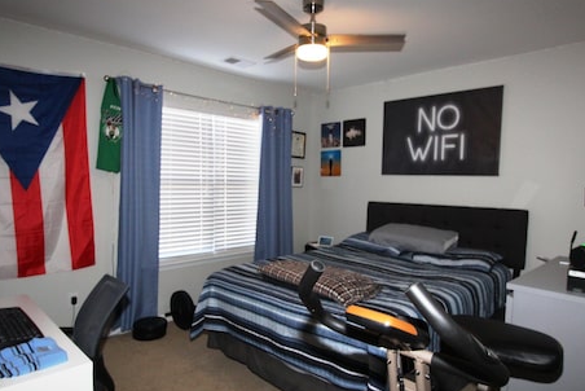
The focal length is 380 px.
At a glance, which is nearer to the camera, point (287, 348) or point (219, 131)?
point (287, 348)

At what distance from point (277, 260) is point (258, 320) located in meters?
0.66

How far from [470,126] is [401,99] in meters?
0.82

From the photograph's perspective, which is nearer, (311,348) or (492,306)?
(311,348)

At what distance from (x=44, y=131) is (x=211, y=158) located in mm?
1548

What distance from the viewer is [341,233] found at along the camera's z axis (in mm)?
4858

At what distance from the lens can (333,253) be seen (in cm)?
366

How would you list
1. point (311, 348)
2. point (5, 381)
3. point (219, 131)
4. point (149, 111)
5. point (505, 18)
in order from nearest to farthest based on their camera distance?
point (5, 381)
point (311, 348)
point (505, 18)
point (149, 111)
point (219, 131)

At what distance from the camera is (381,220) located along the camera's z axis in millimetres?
4352

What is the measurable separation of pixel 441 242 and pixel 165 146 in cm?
276

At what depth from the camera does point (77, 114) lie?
3.16 metres

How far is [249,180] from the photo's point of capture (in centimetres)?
445

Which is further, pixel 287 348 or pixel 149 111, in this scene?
pixel 149 111

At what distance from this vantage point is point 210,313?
2.88 meters

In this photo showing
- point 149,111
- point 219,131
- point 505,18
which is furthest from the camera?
point 219,131

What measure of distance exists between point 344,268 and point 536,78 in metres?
2.36

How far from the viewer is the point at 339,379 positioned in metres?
2.08

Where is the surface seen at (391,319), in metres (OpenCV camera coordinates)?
(0.21, 0.26, 0.79)

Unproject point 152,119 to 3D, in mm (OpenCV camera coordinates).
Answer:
(-1297, -689, 3528)

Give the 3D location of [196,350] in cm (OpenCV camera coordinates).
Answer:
(-81, 130, 310)

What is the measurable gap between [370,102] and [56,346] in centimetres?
399

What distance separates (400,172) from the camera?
168 inches

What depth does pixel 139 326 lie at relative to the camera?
328cm
